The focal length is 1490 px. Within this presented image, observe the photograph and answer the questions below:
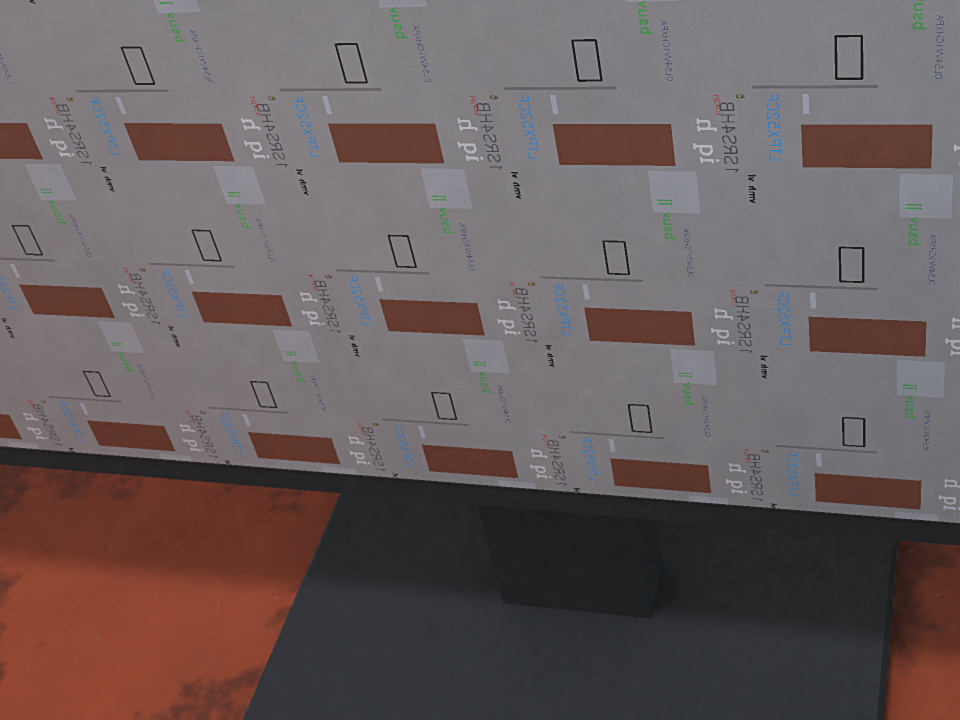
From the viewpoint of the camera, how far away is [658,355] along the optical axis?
16.79 inches

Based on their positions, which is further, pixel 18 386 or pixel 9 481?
pixel 9 481

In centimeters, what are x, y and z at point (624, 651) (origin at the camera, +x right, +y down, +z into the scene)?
(5.1, 10.2, 52.3)

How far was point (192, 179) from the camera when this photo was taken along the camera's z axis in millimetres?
426

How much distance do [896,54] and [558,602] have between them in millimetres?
262

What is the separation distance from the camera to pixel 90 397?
0.510 metres

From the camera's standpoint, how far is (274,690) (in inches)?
21.16

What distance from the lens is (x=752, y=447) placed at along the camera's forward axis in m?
0.443

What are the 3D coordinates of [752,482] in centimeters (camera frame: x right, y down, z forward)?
(8.3, 3.7, 45.3)

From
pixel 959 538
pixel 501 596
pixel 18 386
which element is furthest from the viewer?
pixel 501 596

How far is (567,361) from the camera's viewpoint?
1.436ft

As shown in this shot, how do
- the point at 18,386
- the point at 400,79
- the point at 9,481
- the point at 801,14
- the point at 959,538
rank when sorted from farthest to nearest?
1. the point at 9,481
2. the point at 18,386
3. the point at 959,538
4. the point at 400,79
5. the point at 801,14

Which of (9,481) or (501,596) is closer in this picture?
(501,596)

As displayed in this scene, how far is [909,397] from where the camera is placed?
0.413 metres

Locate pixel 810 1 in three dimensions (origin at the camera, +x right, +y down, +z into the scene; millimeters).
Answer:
(75, -81, 337)

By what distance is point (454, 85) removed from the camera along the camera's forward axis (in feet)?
1.244

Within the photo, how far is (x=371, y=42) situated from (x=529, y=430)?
0.141 meters

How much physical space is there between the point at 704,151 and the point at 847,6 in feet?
0.176

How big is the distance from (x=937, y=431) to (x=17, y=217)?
0.281 metres

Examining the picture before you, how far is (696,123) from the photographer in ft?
1.208

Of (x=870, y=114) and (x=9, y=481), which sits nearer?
(x=870, y=114)

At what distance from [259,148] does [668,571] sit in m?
0.231

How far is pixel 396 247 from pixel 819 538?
0.703ft
